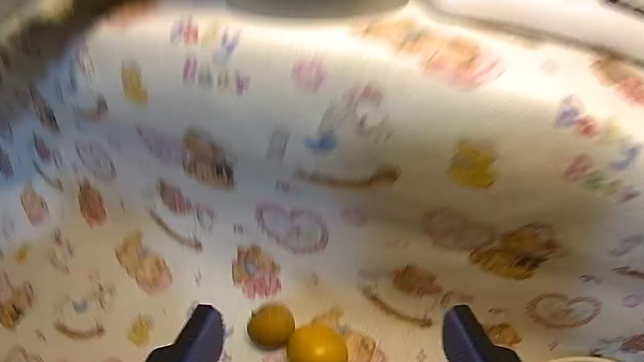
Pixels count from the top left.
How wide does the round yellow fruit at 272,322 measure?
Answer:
0.02 m
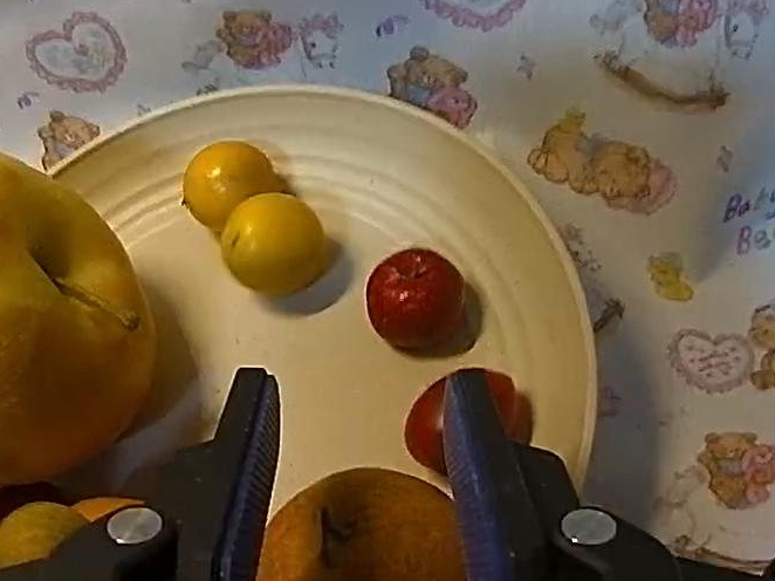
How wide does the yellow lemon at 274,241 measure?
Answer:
0.03 m
